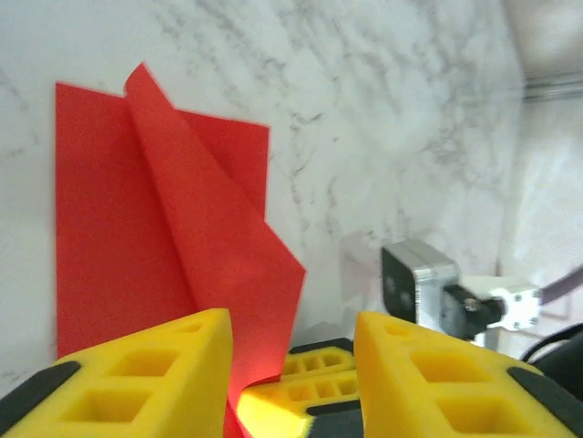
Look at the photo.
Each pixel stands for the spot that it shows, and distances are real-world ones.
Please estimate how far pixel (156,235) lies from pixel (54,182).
4.1cm
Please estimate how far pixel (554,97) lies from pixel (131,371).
81.9cm
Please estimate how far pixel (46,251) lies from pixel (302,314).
14.7cm
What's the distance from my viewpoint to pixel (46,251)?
11.8cm
